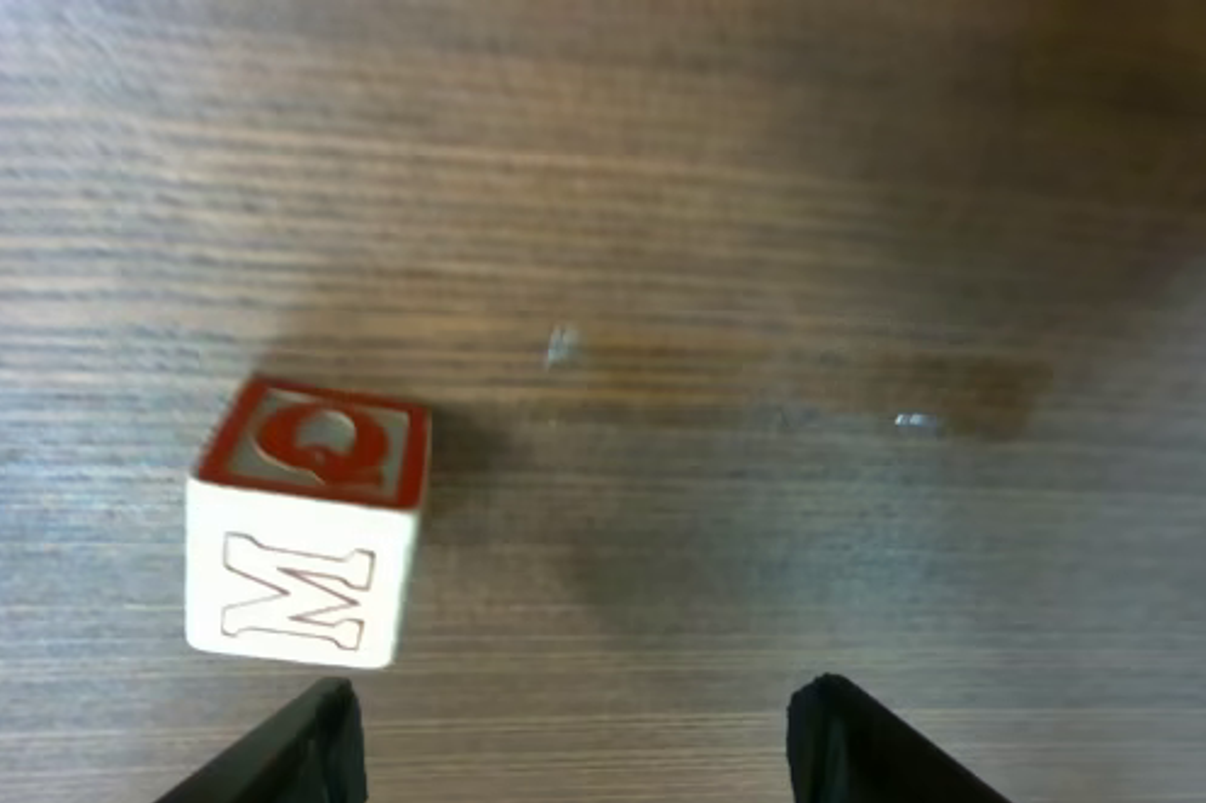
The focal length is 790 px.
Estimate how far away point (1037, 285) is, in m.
0.130
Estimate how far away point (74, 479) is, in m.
0.131
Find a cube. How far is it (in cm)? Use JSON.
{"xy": [314, 462], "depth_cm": 10.9}
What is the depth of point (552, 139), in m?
0.111
